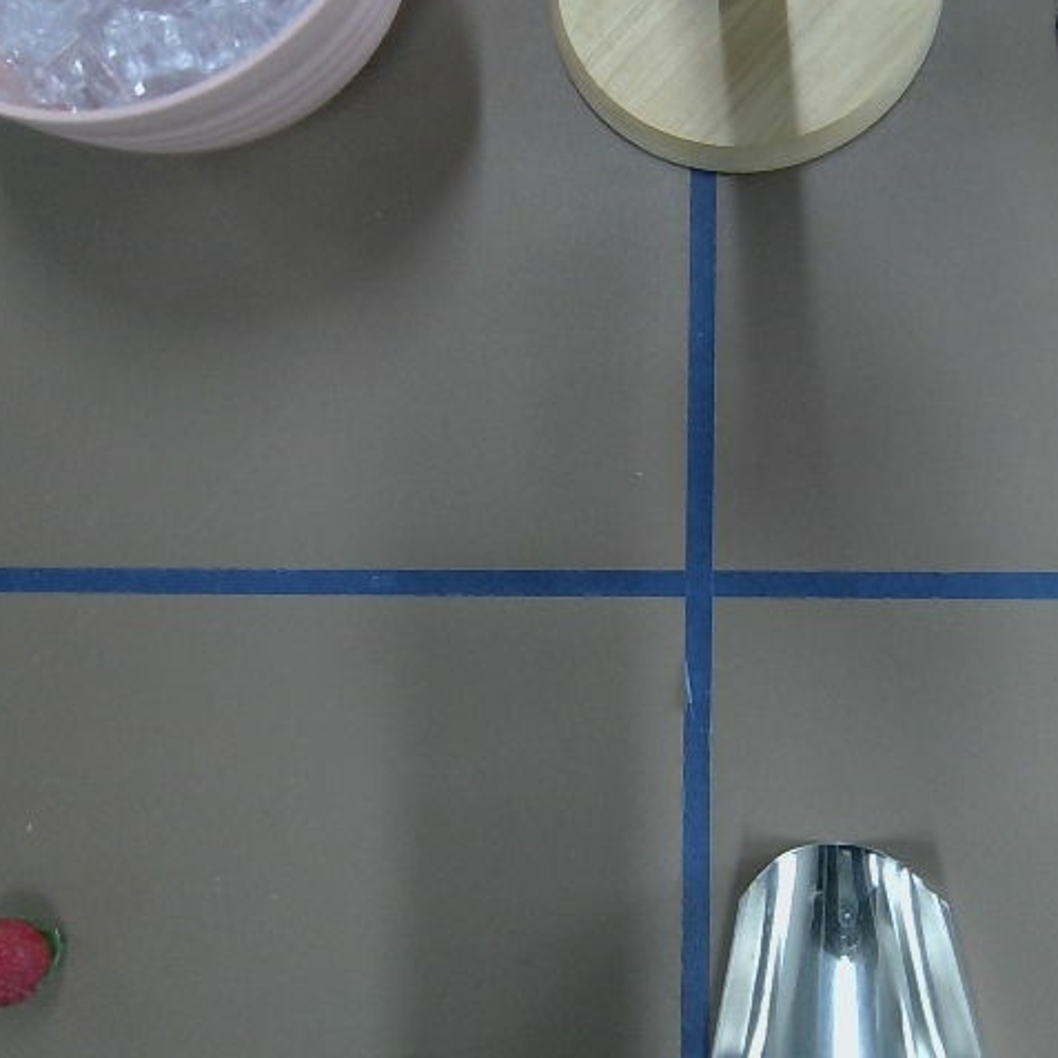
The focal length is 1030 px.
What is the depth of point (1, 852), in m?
0.395
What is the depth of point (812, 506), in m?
0.381
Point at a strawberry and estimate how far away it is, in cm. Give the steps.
Location: (5, 959)
Edge pixels: (7, 919), (7, 1005)
Apparent size = 1005 − 919 = 86 px
Physical size ≈ 3.0 cm
Distance from the camera = focal length × physical size ÷ apparent size = 1030 × 3.0 ÷ 86 = 35.9 cm
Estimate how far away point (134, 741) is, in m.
0.394
